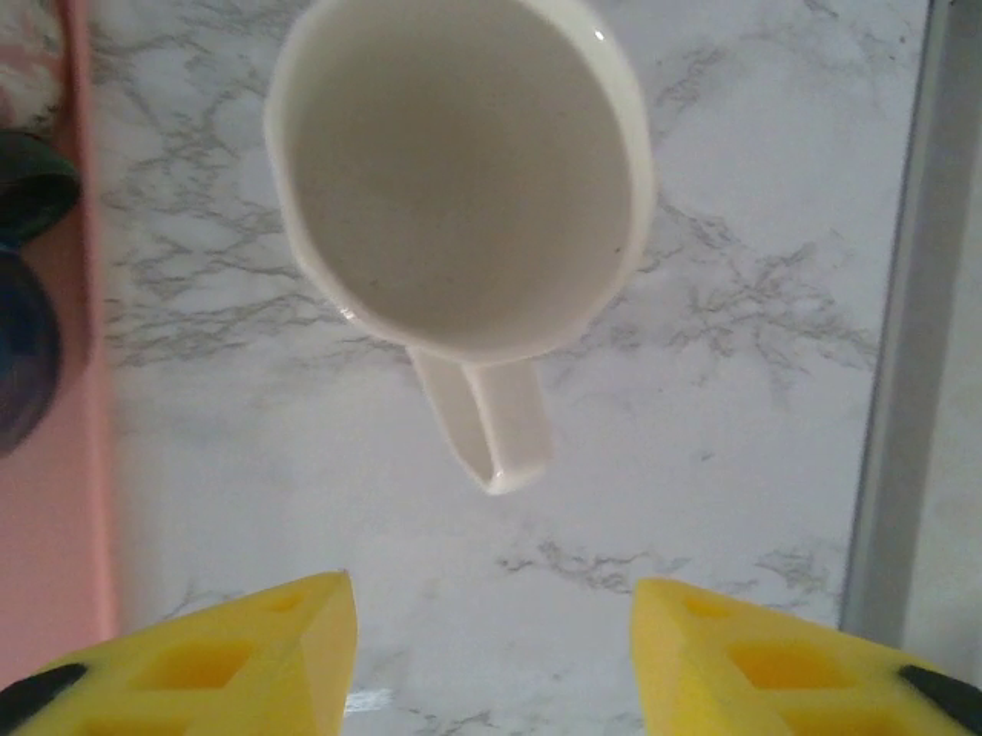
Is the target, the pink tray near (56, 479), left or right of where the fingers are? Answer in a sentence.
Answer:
I'd say left.
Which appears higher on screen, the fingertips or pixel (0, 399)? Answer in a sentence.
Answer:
In the frame, pixel (0, 399) appears higher than the fingertips.
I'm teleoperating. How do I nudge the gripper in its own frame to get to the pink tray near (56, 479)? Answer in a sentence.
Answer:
Shift 0.143 m left, 0.041 m down and 0.091 m forward.
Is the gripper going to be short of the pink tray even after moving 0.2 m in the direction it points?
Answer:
no
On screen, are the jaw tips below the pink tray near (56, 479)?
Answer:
Yes.
